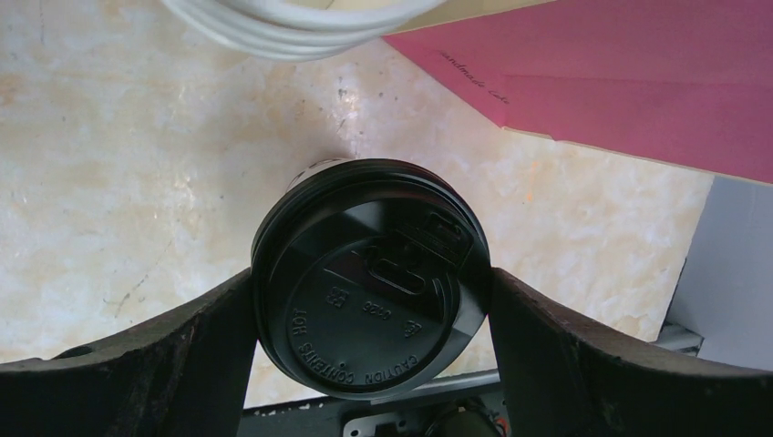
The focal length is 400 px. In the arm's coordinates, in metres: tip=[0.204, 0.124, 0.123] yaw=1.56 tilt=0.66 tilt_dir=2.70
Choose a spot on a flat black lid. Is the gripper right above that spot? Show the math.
Flat black lid: pixel (369, 278)
Going straight down, the gripper lands at: (376, 275)
Offset right in the image ≈ -0.009 m
Offset up in the image ≈ 0.009 m
Image right, in the arm's axes = (cos(yaw), sin(yaw)) = (cos(1.56), sin(1.56)) = (0.011, 1.000)
Image up, in the arm's axes = (-sin(yaw), cos(yaw)) = (-1.000, 0.011)
Move = offset right × image right + offset up × image up = -0.009 × (0.011, 1.000) + 0.009 × (-1.000, 0.011) = (-0.009, -0.009) m
New position = tip + move = (0.204, 0.124) + (-0.009, -0.009) = (0.195, 0.115) m
Distance to move = √((-0.009)² + (-0.009)²) = 0.013 m
Lined up (within 0.02 m)? 0.013 < 0.02, so yes
